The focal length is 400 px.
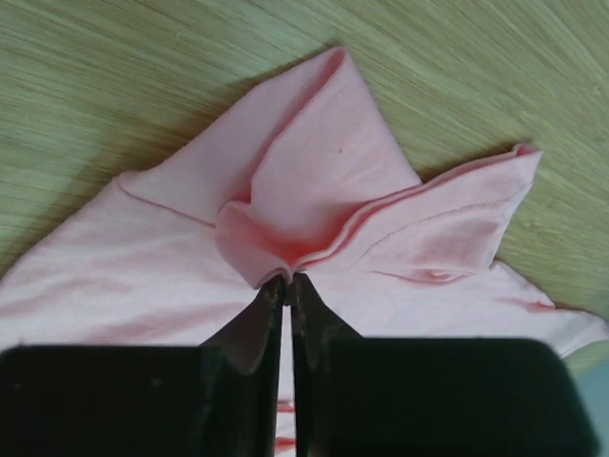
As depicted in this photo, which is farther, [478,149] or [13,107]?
[478,149]

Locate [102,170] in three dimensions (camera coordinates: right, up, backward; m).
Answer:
(-0.059, 0.017, -0.115)

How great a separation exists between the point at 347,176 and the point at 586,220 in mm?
201

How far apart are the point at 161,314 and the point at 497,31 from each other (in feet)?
0.533

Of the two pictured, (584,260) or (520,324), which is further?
(520,324)

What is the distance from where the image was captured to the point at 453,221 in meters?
0.186

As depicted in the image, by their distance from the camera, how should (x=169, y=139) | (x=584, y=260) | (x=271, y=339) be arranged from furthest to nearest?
(x=584, y=260)
(x=169, y=139)
(x=271, y=339)

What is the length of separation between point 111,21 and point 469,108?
0.123 metres

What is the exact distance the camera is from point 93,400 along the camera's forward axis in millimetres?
30

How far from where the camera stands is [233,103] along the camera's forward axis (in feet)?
0.380

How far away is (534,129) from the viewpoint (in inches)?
6.84

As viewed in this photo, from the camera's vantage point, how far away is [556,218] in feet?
0.795

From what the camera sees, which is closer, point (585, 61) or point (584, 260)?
point (585, 61)

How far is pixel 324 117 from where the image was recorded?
12.7 cm

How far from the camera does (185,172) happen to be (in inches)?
4.83

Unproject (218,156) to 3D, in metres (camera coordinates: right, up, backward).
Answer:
(-0.027, 0.022, -0.124)

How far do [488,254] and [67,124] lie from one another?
0.189 meters

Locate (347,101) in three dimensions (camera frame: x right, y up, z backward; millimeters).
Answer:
(13, 40, -125)

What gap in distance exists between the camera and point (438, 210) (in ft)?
0.585

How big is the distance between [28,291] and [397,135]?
13.7 centimetres

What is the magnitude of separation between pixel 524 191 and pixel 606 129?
5.5cm

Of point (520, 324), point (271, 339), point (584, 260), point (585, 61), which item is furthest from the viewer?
point (520, 324)

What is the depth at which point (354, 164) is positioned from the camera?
14.5cm
